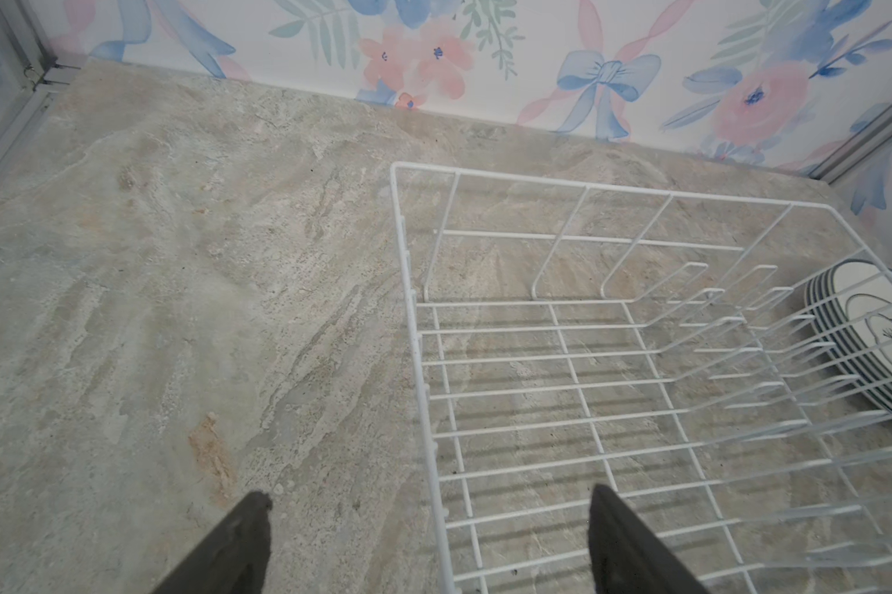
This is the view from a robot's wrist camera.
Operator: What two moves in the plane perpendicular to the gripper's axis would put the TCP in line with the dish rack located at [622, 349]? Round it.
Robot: 20 cm to the right, 13 cm down.
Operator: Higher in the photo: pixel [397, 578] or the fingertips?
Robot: The fingertips.
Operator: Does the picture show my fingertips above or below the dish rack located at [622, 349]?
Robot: Below.
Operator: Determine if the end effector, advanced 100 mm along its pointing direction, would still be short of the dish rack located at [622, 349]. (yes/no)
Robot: Yes.
